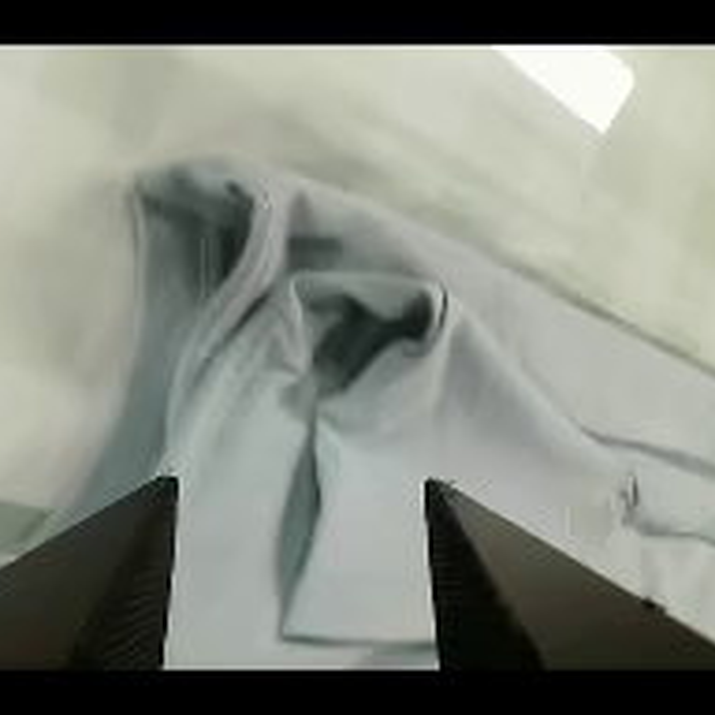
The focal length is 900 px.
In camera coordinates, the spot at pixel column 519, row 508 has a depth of thirty-nine centimetres.
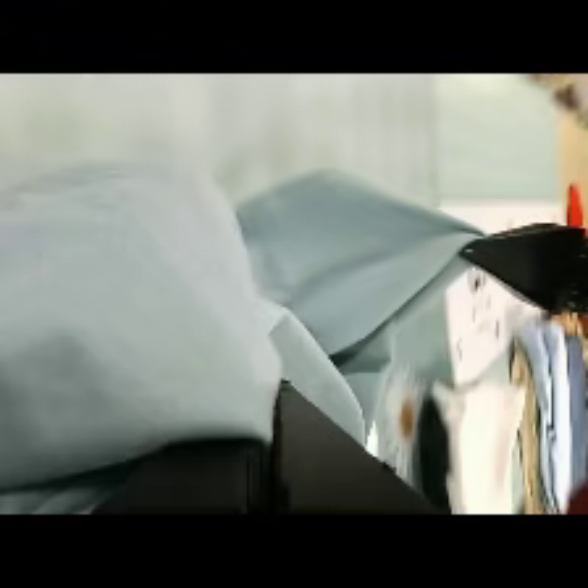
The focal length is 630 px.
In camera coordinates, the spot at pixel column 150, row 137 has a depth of forty centimetres.
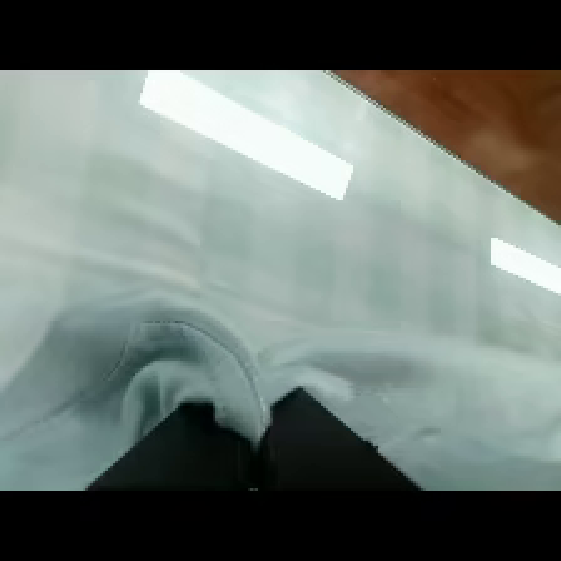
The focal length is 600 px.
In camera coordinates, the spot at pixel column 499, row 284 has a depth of fifty-seven centimetres.
